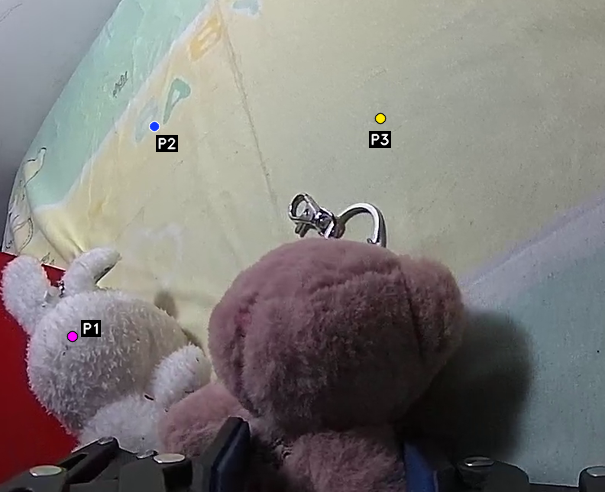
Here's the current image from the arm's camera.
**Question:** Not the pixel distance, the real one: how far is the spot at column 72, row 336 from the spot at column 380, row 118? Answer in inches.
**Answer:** Best guess: 6.3 inches.

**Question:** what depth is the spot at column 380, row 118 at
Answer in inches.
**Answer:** 8.8 inches, roughly.

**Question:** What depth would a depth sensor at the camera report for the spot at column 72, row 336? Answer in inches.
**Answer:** Close to 9.3 inches.

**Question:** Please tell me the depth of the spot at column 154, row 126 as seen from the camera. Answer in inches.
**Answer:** Somewhere near 16.0 inches.

